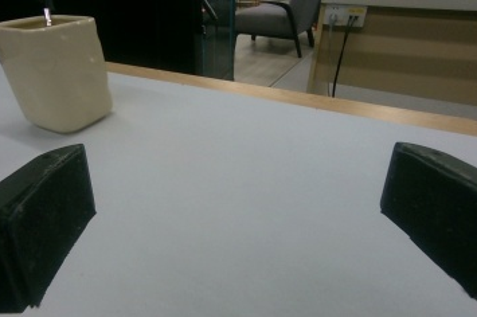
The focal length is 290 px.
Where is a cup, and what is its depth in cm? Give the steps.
Position in the image: (53, 73)
Edge pixels: (10, 84), (103, 58)
Size in the image = √((103 - 10)² + (84 - 58)²) = 97 px
Physical size ≈ 9.9 cm
Distance = focal length · physical size / size in the image = 290 · 9.9 / 97 = 29.6 cm
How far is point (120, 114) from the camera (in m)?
0.361
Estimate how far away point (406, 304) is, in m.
0.152
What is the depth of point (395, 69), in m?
1.295
